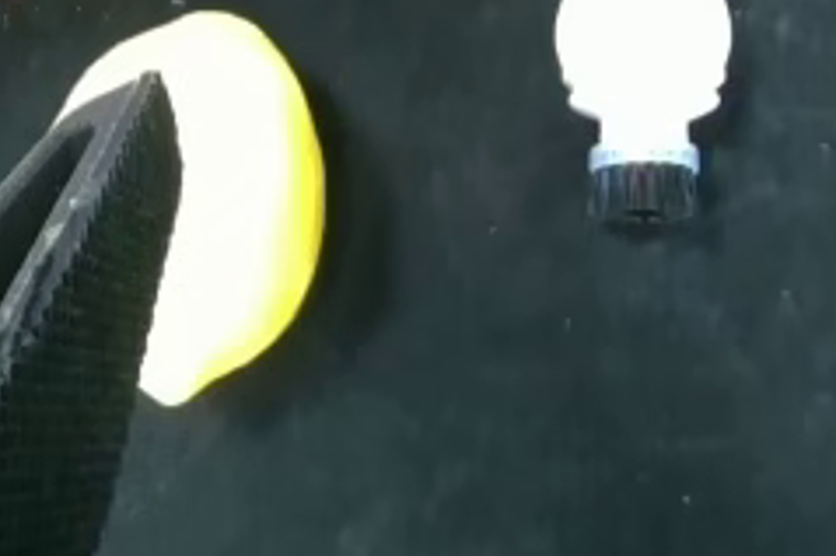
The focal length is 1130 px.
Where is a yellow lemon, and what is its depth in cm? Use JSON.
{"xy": [250, 204], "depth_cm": 24.5}
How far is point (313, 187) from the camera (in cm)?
26.2
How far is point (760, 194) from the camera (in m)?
0.298
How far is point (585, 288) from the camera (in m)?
0.290
